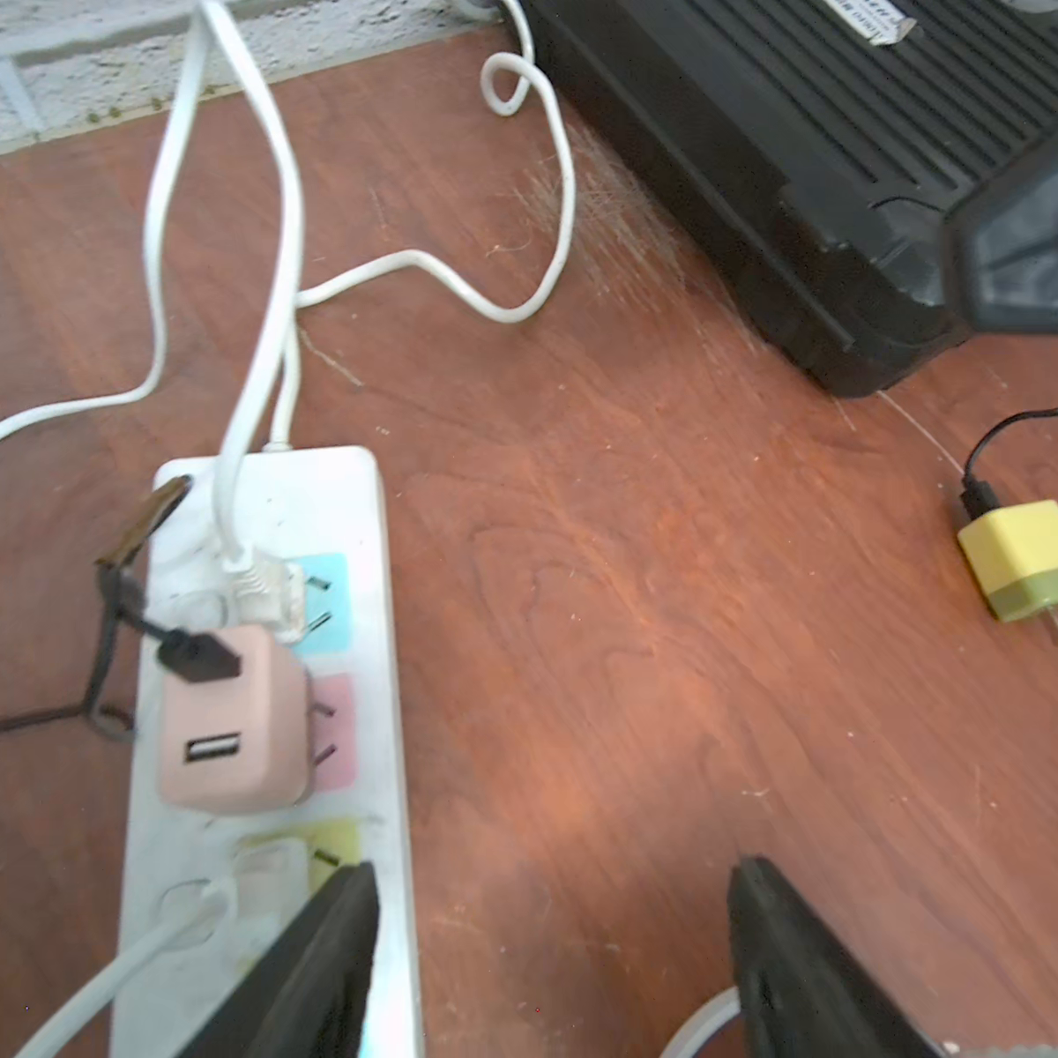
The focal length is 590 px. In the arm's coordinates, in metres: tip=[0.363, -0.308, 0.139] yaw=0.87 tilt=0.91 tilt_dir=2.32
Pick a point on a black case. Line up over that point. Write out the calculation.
Black case: pixel (809, 145)
Going straight down, the gripper lands at: (506, 850)
Offset right in the picture: about 0.125 m
Offset up in the picture: about 0.273 m
Picture right, in the arm's axes = (cos(yaw), sin(yaw)) = (cos(0.87), sin(0.87)) = (0.645, 0.764)
Picture up, in the arm's axes = (-sin(yaw), cos(yaw)) = (-0.764, 0.645)
Move = offset right * picture right + offset up * picture up = 0.125 * (0.645, 0.764) + 0.273 * (-0.764, 0.645) = (-0.128, 0.272) m
Goal = tip + move = (0.363, -0.308) + (-0.128, 0.272) = (0.235, -0.036) m
Distance to move = sqrt((-0.128)^2 + 0.272^2) = 0.301 m
Lined up already (within 0.02 m)? 0.301 >= 0.02, so no
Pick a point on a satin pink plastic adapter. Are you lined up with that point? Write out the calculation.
Satin pink plastic adapter: pixel (233, 725)
Going straight down, the gripper lands at: (506, 850)
Offset right in the picture: about -0.074 m
Offset up in the picture: about 0.029 m
Picture right, in the arm's axes = (cos(yaw), sin(yaw)) = (cos(0.87), sin(0.87)) = (0.645, 0.764)
Picture up, in the arm's axes = (-sin(yaw), cos(yaw)) = (-0.764, 0.645)
Move = offset right * picture right + offset up * picture up = -0.074 * (0.645, 0.764) + 0.029 * (-0.764, 0.645) = (-0.070, -0.038) m
Goal = tip + move = (0.363, -0.308) + (-0.070, -0.038) = (0.293, -0.346) m
Distance to move = sqrt((-0.070)^2 + (-0.038)^2) = 0.080 m
Lined up (within 0.02 m)? 0.080 >= 0.02, so no
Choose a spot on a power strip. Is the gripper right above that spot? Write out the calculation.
Power strip: pixel (309, 497)
Going straight down, the gripper lands at: (506, 850)
Offset right in the picture: about -0.078 m
Offset up in the picture: about 0.111 m
Picture right, in the arm's axes = (cos(yaw), sin(yaw)) = (cos(0.87), sin(0.87)) = (0.645, 0.764)
Picture up, in the arm's axes = (-sin(yaw), cos(yaw)) = (-0.764, 0.645)
Move = offset right * picture right + offset up * picture up = -0.078 * (0.645, 0.764) + 0.111 * (-0.764, 0.645) = (-0.135, 0.012) m
Goal = tip + move = (0.363, -0.308) + (-0.135, 0.012) = (0.228, -0.296) m
Distance to move = sqrt((-0.135)^2 + 0.012^2) = 0.136 m
Lined up (within 0.02 m)? 0.136 >= 0.02, so no
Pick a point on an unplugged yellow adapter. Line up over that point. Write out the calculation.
Unplugged yellow adapter: pixel (1026, 553)
Going straight down, the gripper lands at: (506, 850)
Offset right in the picture: about 0.226 m
Offset up in the picture: about 0.110 m
Picture right, in the arm's axes = (cos(yaw), sin(yaw)) = (cos(0.87), sin(0.87)) = (0.645, 0.764)
Picture up, in the arm's axes = (-sin(yaw), cos(yaw)) = (-0.764, 0.645)
Move = offset right * picture right + offset up * picture up = 0.226 * (0.645, 0.764) + 0.110 * (-0.764, 0.645) = (0.062, 0.244) m
Goal = tip + move = (0.363, -0.308) + (0.062, 0.244) = (0.425, -0.064) m
Distance to move = sqrt(0.062^2 + 0.244^2) = 0.252 m
Lined up already (within 0.02 m)? 0.252 >= 0.02, so no
